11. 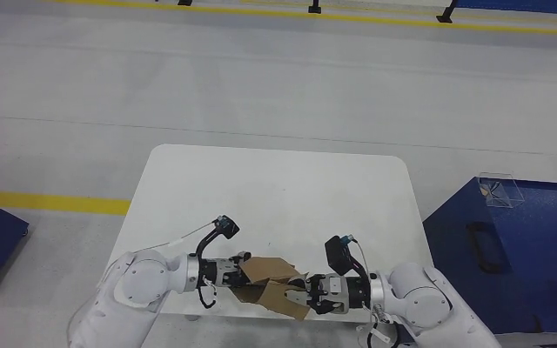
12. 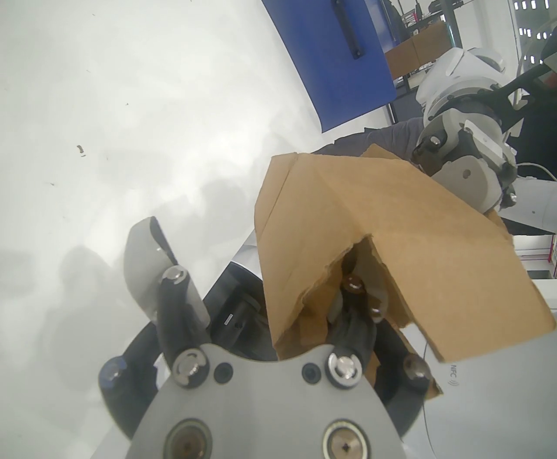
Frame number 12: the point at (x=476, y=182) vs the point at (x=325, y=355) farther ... the point at (x=476, y=182)
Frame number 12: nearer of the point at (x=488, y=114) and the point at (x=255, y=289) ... the point at (x=488, y=114)
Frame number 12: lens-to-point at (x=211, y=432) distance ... 4.9 centimetres
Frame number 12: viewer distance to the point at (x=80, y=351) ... 17.8 centimetres
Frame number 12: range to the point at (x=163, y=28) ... 27.0 centimetres
